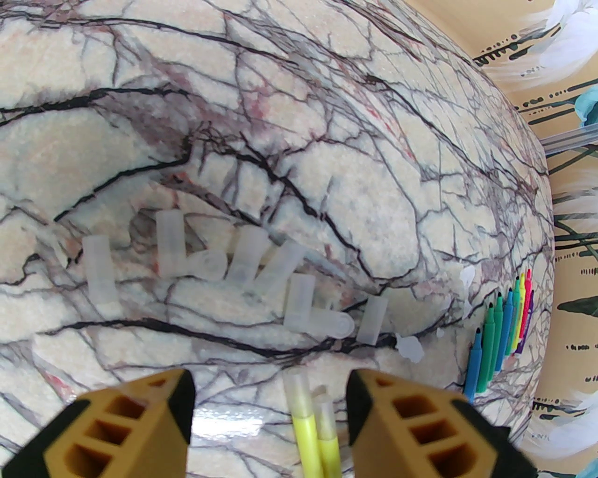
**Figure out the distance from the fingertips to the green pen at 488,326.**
33.8 centimetres

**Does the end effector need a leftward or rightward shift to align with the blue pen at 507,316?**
Right

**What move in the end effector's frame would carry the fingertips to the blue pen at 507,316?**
33.2 centimetres to the right; 16.5 centimetres down; 14.9 centimetres forward

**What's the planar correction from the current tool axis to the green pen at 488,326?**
27.2 centimetres to the right; 15.2 centimetres down

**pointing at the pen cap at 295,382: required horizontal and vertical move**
2.4 centimetres to the right; 9.4 centimetres down

